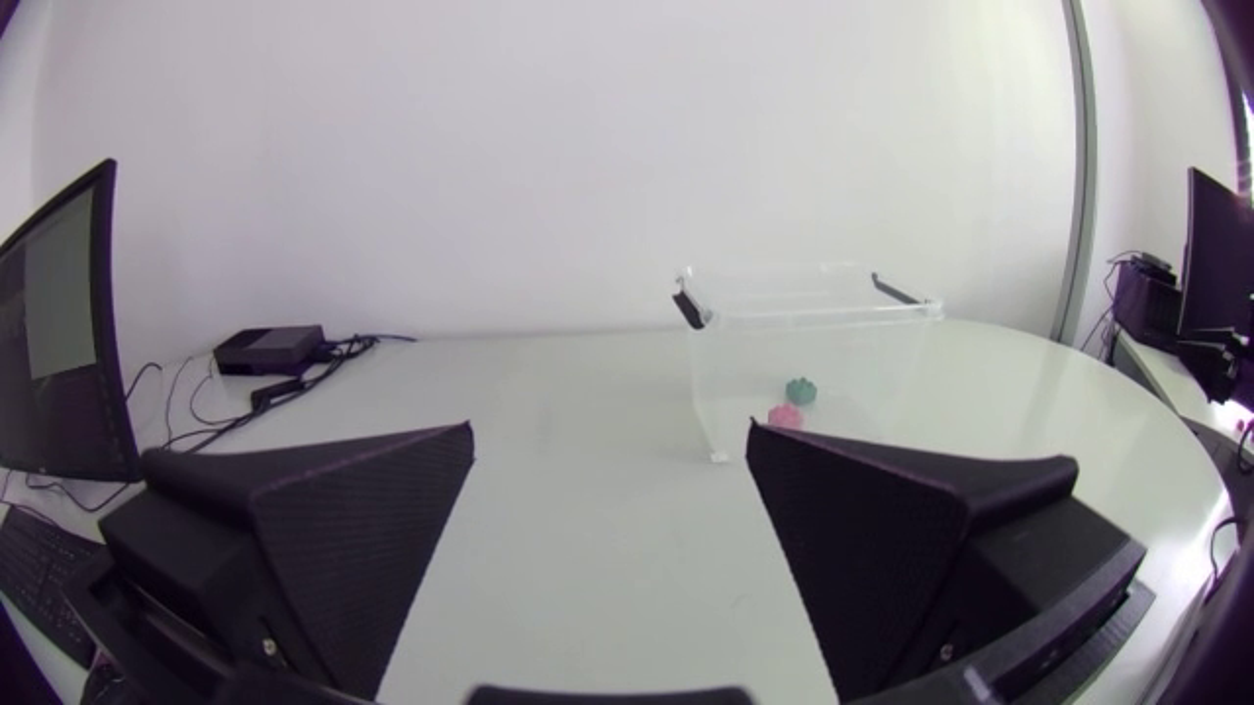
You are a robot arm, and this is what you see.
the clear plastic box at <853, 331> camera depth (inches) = 15.2
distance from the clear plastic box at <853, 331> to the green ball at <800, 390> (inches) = 3.4
